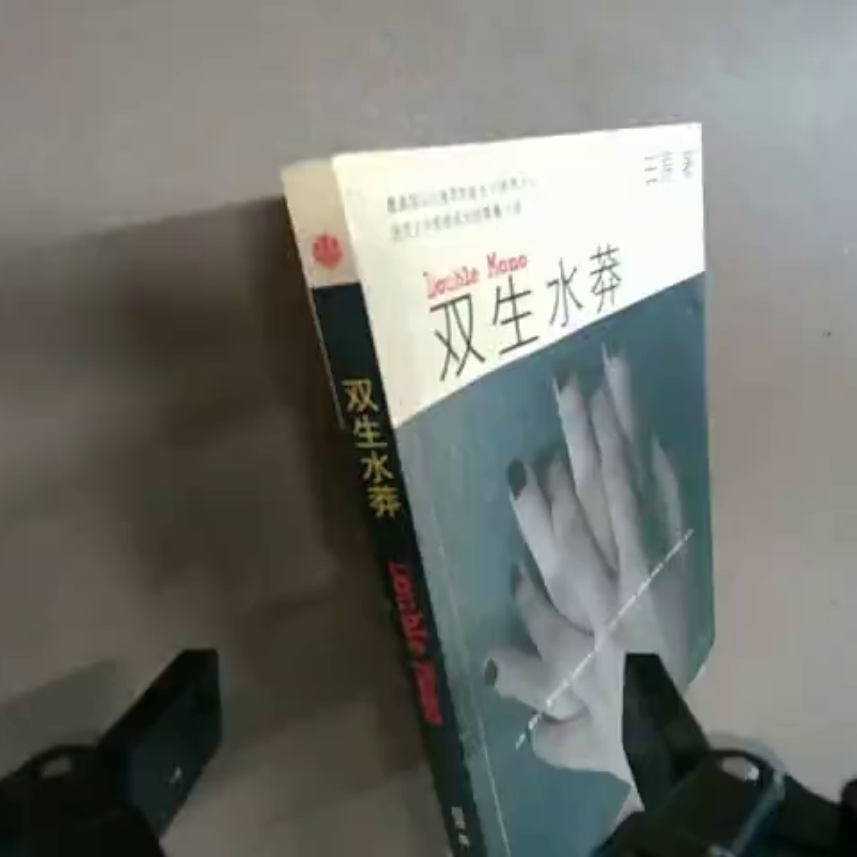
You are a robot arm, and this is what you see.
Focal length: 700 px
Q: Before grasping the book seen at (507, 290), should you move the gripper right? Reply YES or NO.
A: YES
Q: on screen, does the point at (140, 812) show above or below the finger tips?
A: below
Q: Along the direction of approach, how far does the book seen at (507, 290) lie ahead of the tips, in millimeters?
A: 16 mm
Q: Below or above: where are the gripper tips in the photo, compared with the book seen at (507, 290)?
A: below
